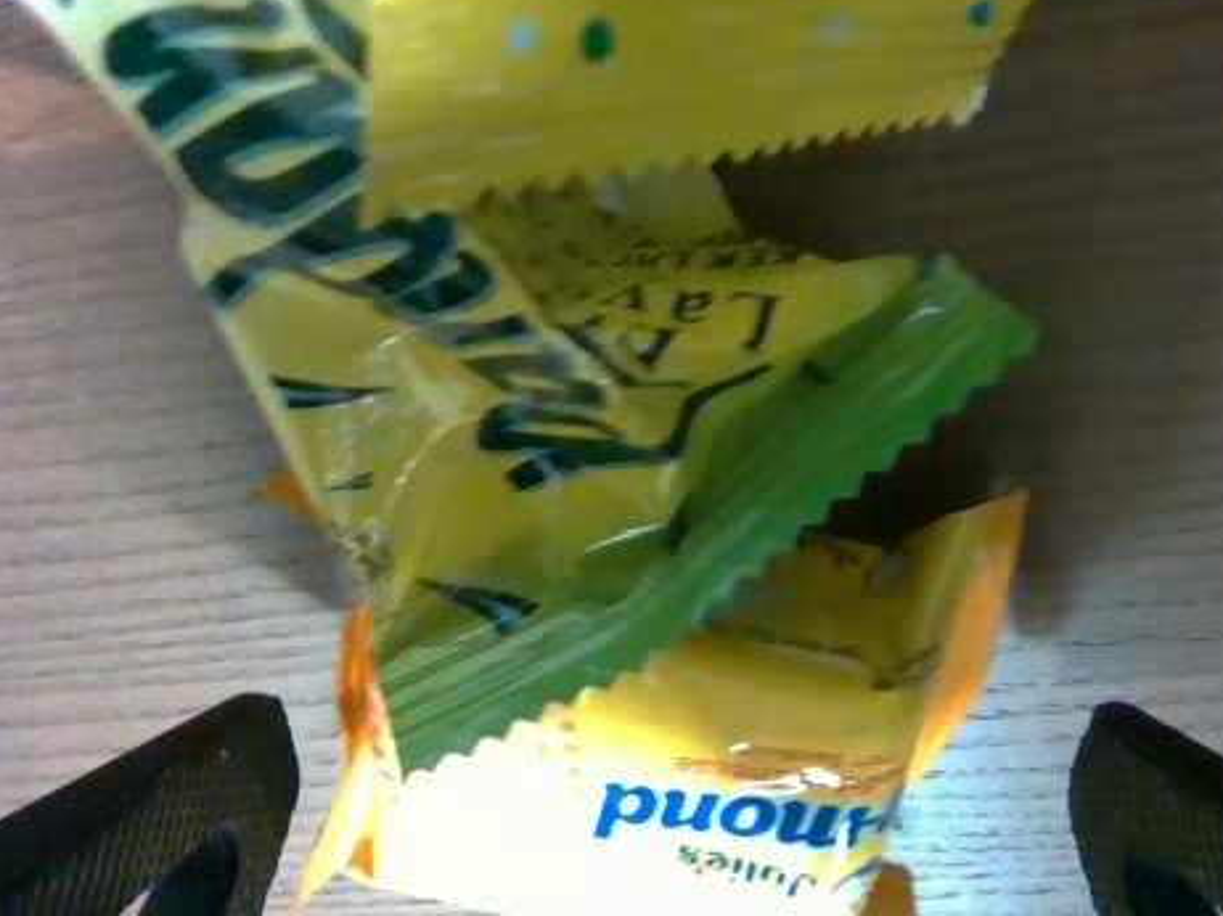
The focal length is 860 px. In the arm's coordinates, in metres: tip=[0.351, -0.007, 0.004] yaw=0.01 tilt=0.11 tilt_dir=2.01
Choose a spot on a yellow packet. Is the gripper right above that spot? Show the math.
Yellow packet: at (689, 795)
Where the gripper would land: (667, 743)
Gap right in the image ≈ 0.003 m
Gap up in the image ≈ 0.002 m
Image right, in the arm's axes = (cos(yaw), sin(yaw)) = (cos(0.01), sin(0.01)) = (1.000, 0.010)
Image up, in the arm's axes = (-sin(yaw), cos(yaw)) = (-0.010, 1.000)
Move = gap right · image right + gap up · image up = 0.003 · (1.000, 0.010) + 0.002 · (-0.010, 1.000) = (0.003, 0.002) m
New position = tip + move = (0.351, -0.007) + (0.003, 0.002) = (0.354, -0.005) m
Distance to move = √(0.003² + 0.002²) = 0.004 m
Lined up (within 0.02 m)? 0.004 < 0.02, so yes
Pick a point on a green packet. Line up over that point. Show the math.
Green packet: at (583, 387)
Where the gripper would land: (667, 743)
Gap right in the image ≈ -0.004 m
Gap up in the image ≈ 0.049 m
Image right, in the arm's axes = (cos(yaw), sin(yaw)) = (cos(0.01), sin(0.01)) = (1.000, 0.010)
Image up, in the arm's axes = (-sin(yaw), cos(yaw)) = (-0.010, 1.000)
Move = gap right · image right + gap up · image up = -0.004 · (1.000, 0.010) + 0.049 · (-0.010, 1.000) = (-0.004, 0.049) m
New position = tip + move = (0.351, -0.007) + (-0.004, 0.049) = (0.347, 0.042) m
Distance to move = √((-0.004)² + 0.049²) = 0.049 m
Lined up to begin with (within 0.02 m)? 0.049 ≥ 0.02, so no
